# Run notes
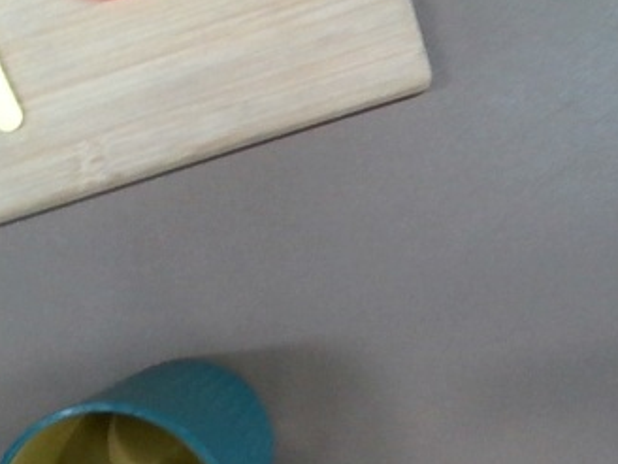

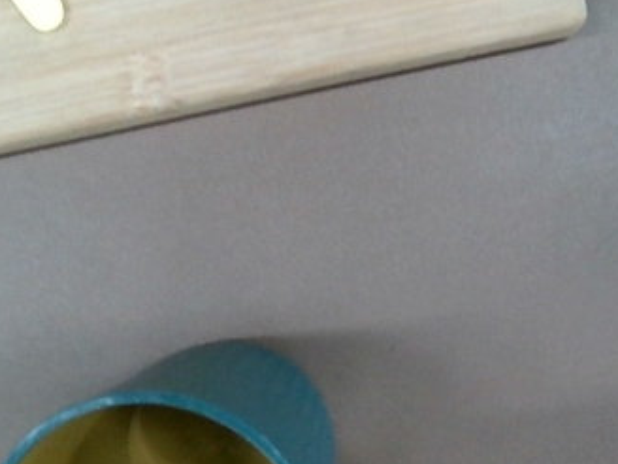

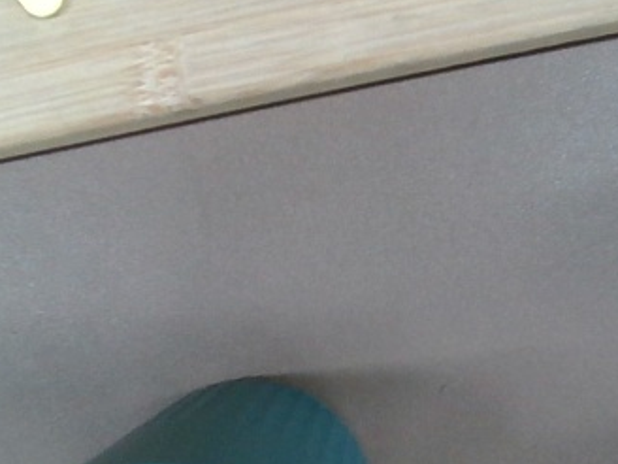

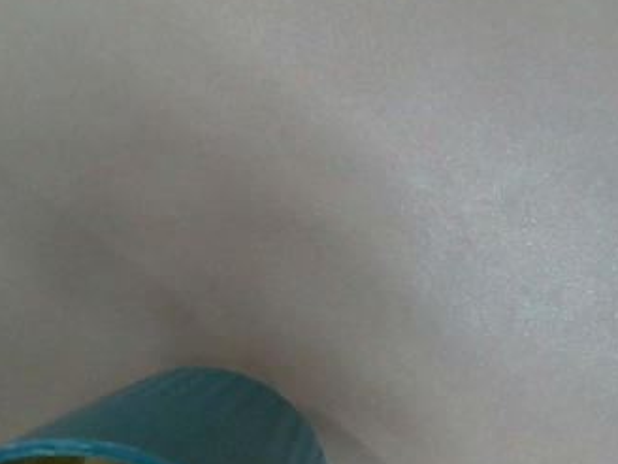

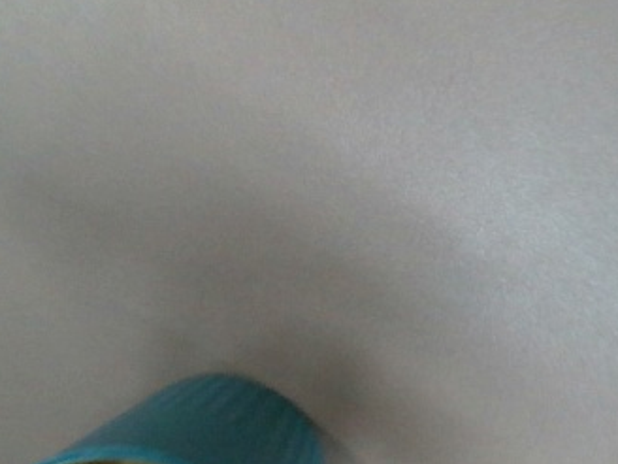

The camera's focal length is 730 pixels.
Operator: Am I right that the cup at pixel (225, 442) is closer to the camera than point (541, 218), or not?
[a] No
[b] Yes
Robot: b
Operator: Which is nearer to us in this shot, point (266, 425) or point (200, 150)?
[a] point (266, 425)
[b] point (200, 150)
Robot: a
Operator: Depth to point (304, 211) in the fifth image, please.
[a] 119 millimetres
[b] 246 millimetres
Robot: b
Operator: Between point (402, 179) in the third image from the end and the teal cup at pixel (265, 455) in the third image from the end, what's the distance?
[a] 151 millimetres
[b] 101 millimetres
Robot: b
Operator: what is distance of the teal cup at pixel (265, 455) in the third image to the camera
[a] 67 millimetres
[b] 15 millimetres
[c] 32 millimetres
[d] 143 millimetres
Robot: d
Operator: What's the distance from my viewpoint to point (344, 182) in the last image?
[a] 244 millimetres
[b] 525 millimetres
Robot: a
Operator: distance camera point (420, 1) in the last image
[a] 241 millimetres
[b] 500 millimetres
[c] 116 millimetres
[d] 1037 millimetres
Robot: a
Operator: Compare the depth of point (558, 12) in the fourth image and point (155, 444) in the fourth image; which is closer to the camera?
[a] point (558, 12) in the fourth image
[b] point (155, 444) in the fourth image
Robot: b
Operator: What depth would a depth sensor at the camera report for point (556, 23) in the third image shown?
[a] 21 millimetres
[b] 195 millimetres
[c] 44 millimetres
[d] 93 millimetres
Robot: b
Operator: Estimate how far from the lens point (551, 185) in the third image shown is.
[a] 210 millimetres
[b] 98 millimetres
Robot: a
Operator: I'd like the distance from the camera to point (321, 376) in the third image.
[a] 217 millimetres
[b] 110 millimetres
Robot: a
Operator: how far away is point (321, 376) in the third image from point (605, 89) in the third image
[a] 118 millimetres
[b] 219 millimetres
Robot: a
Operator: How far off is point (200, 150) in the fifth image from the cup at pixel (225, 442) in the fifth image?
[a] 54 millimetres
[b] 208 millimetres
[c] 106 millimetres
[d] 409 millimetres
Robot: c
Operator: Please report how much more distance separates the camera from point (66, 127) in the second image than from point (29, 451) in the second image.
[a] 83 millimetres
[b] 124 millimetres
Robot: a
